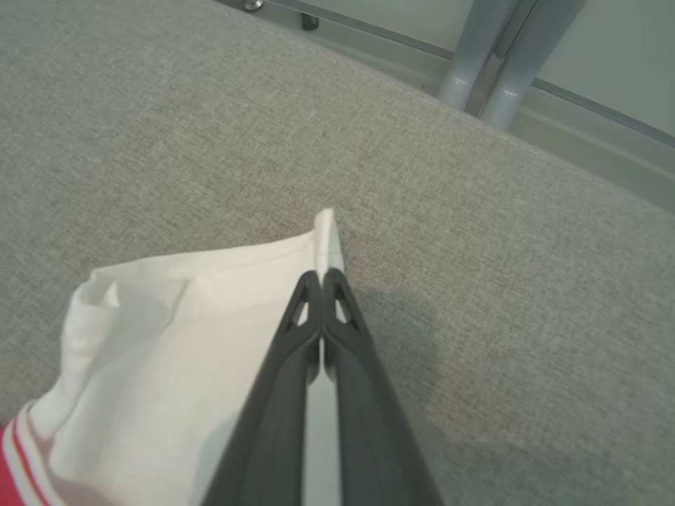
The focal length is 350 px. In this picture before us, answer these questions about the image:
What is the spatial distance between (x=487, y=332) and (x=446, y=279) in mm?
24

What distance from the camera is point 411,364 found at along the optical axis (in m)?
0.127

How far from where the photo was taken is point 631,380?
0.417 feet

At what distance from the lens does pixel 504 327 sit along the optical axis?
135 millimetres

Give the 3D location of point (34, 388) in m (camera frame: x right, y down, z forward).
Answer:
(-0.117, 0.053, 0.122)

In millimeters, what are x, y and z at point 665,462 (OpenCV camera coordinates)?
(111, 71, 120)

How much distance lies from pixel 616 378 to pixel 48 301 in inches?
8.55

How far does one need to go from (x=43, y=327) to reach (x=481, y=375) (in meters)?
0.169

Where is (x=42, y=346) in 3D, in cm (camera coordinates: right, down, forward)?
(-11.7, 3.7, 12.5)

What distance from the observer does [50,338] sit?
4.97 inches

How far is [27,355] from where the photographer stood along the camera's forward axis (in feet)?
0.408

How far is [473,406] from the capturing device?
12.2cm

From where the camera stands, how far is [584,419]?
0.123 meters

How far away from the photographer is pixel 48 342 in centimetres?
12.6

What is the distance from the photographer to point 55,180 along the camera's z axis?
14.2cm

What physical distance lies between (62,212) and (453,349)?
169mm

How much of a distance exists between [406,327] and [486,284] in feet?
0.116

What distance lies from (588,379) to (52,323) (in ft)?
0.669
